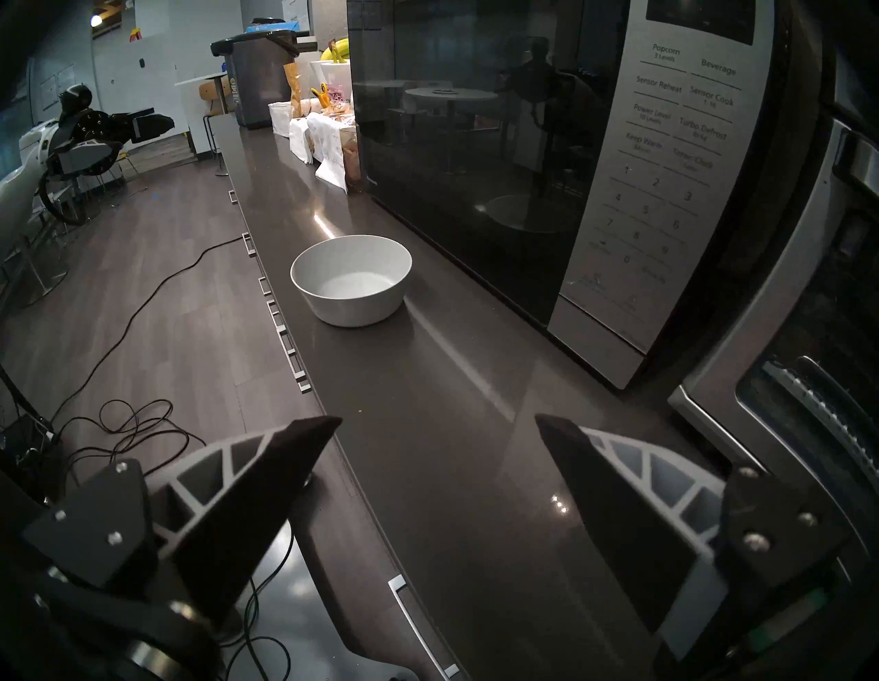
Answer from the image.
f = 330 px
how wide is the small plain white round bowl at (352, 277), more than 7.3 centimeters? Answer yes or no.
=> yes
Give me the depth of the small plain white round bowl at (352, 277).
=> ~384 millimeters
